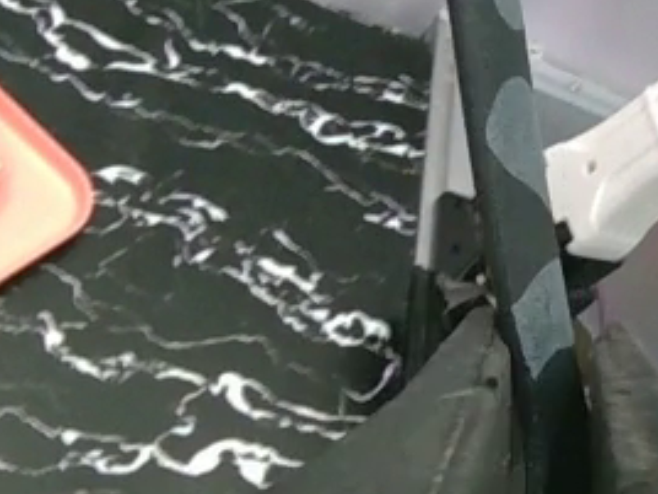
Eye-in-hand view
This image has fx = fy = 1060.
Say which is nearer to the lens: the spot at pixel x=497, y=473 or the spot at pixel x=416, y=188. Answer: the spot at pixel x=497, y=473
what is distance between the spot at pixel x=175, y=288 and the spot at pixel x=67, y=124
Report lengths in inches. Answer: about 4.9 inches
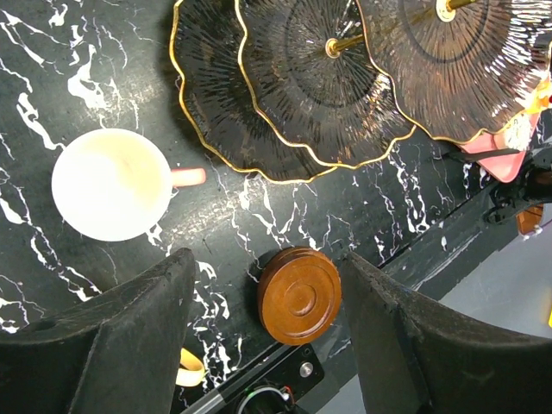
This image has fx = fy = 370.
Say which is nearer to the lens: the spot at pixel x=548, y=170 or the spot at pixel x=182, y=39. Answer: the spot at pixel x=182, y=39
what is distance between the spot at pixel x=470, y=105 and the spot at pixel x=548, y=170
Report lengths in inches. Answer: about 21.8 inches
